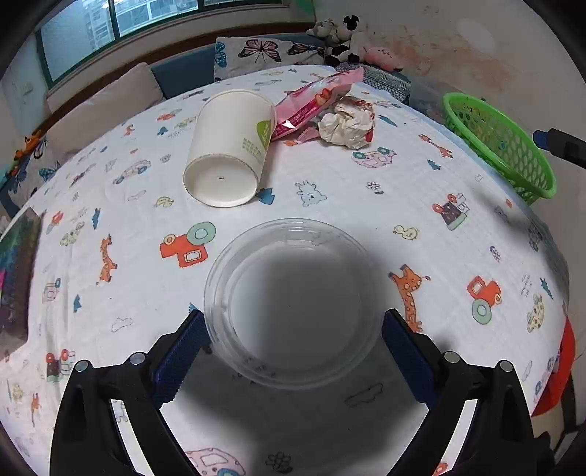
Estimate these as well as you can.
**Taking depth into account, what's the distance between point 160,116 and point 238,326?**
14.7 inches

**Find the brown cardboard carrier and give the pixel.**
I can't spot any brown cardboard carrier.

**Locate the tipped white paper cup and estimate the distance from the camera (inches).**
228,146, 5.0 inches

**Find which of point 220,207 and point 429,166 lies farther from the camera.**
point 429,166

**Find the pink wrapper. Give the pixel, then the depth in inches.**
315,99, 6.3 inches

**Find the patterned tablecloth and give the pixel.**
439,234

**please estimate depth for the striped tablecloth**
I don't see any striped tablecloth in this image.

